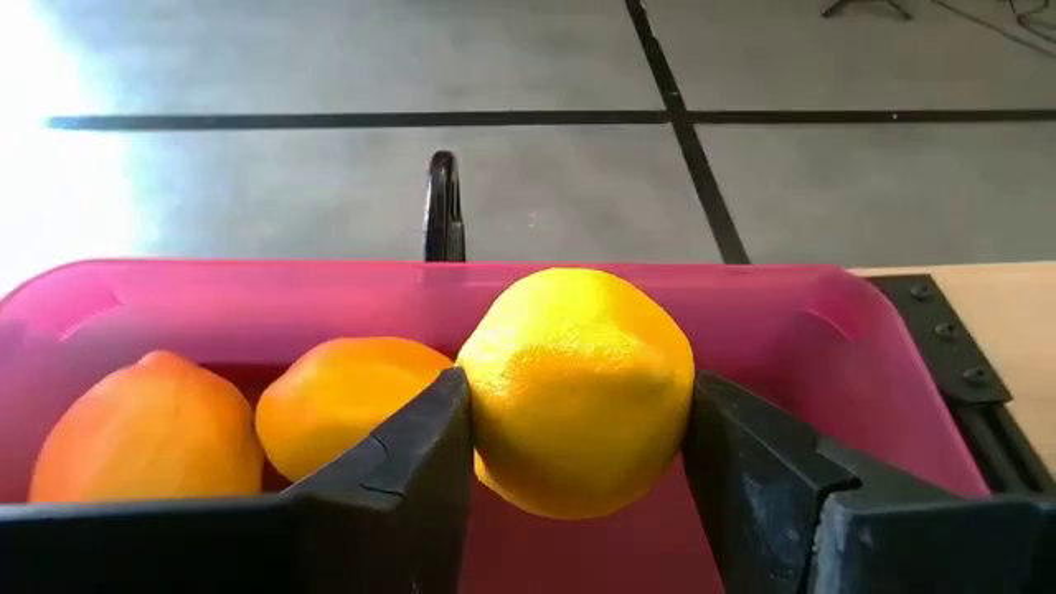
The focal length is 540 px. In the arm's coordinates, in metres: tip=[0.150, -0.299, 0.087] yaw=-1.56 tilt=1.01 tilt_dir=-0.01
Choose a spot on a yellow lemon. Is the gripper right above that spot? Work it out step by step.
Yellow lemon: pixel (575, 393)
Where the gripper would land: (588, 390)
Error right in the image ≈ -0.004 m
Error up in the image ≈ -0.009 m
Image right, in the arm's axes = (cos(yaw), sin(yaw)) = (cos(-1.56), sin(-1.56)) = (0.011, -1.000)
Image up, in the arm's axes = (-sin(yaw), cos(yaw)) = (1.000, 0.011)
Move = error right · image right + error up · image up = -0.004 · (0.011, -1.000) + (-0.009) · (1.000, 0.011) = (-0.009, 0.004) m
New position = tip + move = (0.150, -0.299) + (-0.009, 0.004) = (0.141, -0.295) m
Length of the move = √((-0.009)² + 0.004²) = 0.010 m
Lined up (within 0.02 m)? 0.010 < 0.02, so yes
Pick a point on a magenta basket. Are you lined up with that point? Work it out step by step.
Magenta basket: pixel (776, 337)
Where the gripper would land: (588, 390)
Error right in the image ≈ 0.080 m
Error up in the image ≈ 0.056 m
Image right, in the arm's axes = (cos(yaw), sin(yaw)) = (cos(-1.56), sin(-1.56)) = (0.011, -1.000)
Image up, in the arm's axes = (-sin(yaw), cos(yaw)) = (1.000, 0.011)
Move = error right · image right + error up · image up = 0.080 · (0.011, -1.000) + 0.056 · (1.000, 0.011) = (0.057, -0.079) m
New position = tip + move = (0.150, -0.299) + (0.057, -0.079) = (0.207, -0.378) m
Length of the move = √(0.057² + (-0.079)²) = 0.097 m
Lined up (within 0.02 m)? 0.097 ≥ 0.02, so no
